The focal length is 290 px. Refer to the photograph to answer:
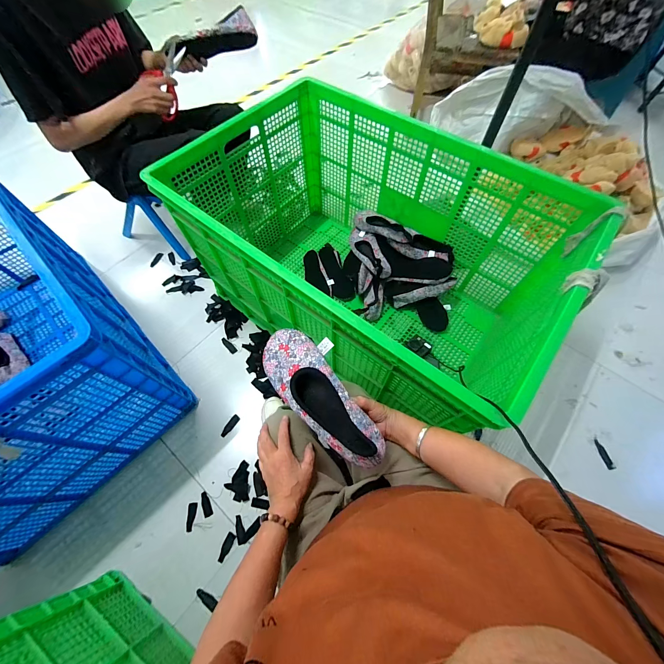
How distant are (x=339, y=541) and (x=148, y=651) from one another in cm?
73.6

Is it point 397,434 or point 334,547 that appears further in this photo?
point 397,434

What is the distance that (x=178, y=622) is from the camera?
0.756 m

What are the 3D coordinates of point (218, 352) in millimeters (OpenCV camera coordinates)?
(-425, 76, 1100)

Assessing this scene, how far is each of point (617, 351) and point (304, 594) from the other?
1416 millimetres

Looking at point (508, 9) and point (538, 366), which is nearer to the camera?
point (538, 366)

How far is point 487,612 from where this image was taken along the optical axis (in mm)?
192

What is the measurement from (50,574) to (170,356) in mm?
675

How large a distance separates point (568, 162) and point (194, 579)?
2.465m

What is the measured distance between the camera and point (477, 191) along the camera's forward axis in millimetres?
908

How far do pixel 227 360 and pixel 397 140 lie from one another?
95.6 centimetres

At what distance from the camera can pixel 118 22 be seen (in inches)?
36.77

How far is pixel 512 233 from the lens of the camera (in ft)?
3.051

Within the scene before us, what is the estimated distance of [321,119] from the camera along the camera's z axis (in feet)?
3.591

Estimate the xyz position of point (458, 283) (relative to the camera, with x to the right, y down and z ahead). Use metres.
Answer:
(0.511, -0.197, 1.181)

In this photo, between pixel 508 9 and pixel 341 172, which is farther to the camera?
pixel 508 9

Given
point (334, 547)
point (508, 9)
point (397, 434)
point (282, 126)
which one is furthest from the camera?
point (508, 9)

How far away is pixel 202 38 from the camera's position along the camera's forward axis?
0.871m

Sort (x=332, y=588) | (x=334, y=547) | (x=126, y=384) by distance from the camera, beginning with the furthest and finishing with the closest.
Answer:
(x=126, y=384) → (x=334, y=547) → (x=332, y=588)

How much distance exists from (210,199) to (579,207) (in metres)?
1.088

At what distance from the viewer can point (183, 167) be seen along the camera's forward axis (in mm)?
844

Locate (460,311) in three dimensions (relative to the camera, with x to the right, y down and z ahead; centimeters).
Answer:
(52.6, -8.2, 119.3)

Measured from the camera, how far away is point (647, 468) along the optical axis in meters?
0.892
